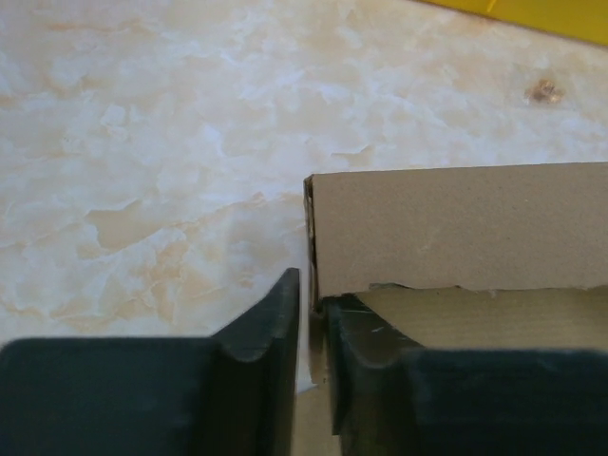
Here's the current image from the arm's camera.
Find the distance between the spot at pixel (351, 83) and the camera.
A) 264 mm
B) 146 mm
C) 477 mm
D) 81 mm
=> A) 264 mm
If I drew a straight line from the spot at pixel (131, 29) to the spot at pixel (294, 262), how long would it be?
A) 58 mm
B) 213 mm
C) 408 mm
D) 111 mm
=> B) 213 mm
Relative to the camera, is the spot at pixel (316, 212) farther off than the spot at pixel (294, 262)?
A) No
B) Yes
=> A) No
What's the depth to the spot at pixel (458, 281)?
A) 38 mm
B) 107 mm
C) 54 mm
D) 76 mm
=> B) 107 mm
How far is the spot at pixel (131, 29) from where the picture was taken?
A) 1736 mm
B) 500 mm
C) 932 mm
D) 269 mm
=> D) 269 mm
Give me the depth of the spot at pixel (283, 175).
A) 120 mm
B) 62 mm
C) 32 mm
D) 231 mm
=> D) 231 mm
